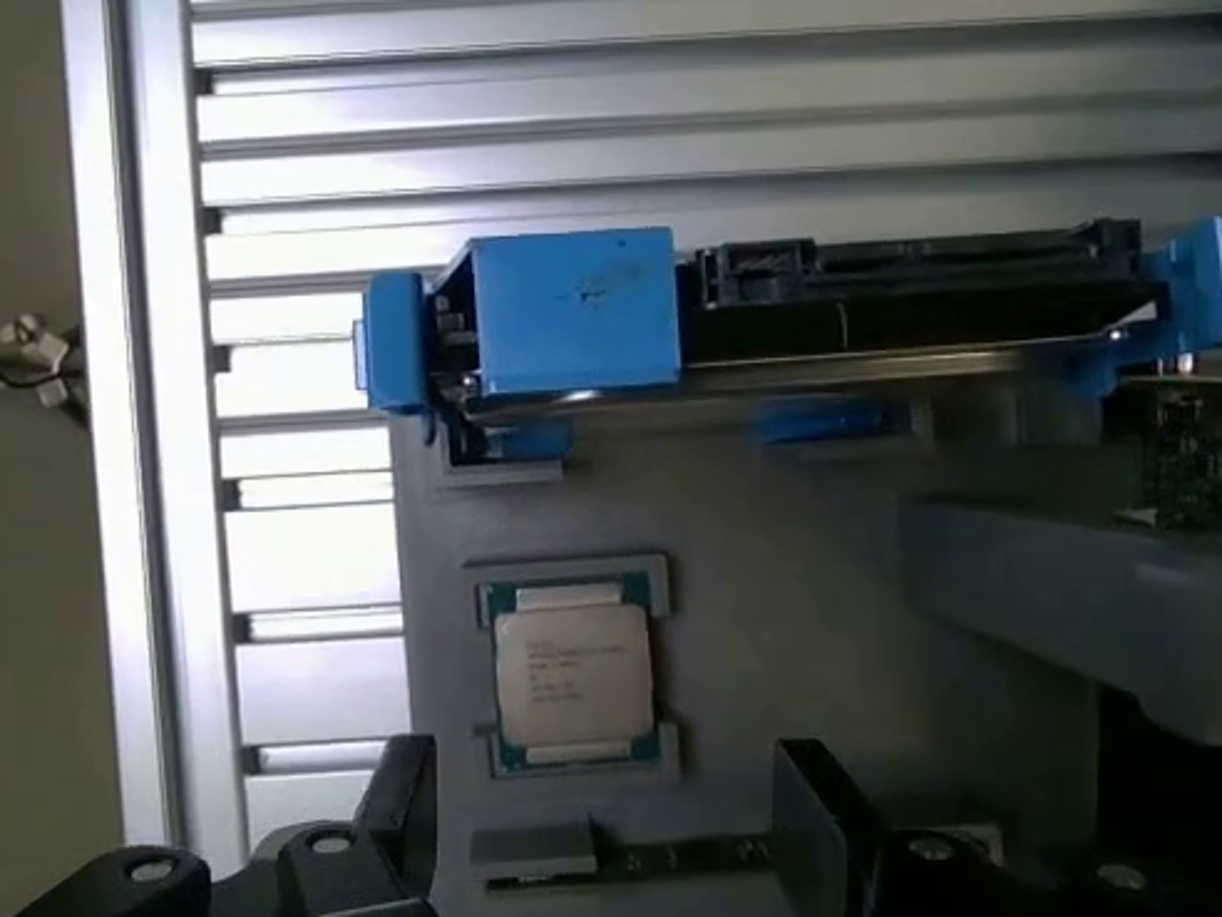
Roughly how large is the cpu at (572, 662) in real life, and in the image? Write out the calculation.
Actual size ≈ 4.6 cm
Endpoints: (568, 590), (579, 761)
Apparent size = √((579 − 568)² + (761 − 590)²) = 171 px
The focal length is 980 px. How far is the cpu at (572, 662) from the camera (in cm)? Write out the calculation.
Distance from the camera = focal length × actual size ÷ apparent size = 980 × 4.6 ÷ 171 = 26.4 cm
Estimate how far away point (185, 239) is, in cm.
27.6
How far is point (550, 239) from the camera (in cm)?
12.2
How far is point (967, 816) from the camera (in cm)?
27.6
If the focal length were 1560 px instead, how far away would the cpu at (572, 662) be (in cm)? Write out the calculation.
Distance from the camera = focal length × actual size ÷ apparent size = 1560 × 4.6 ÷ 171 = 42.0 cm
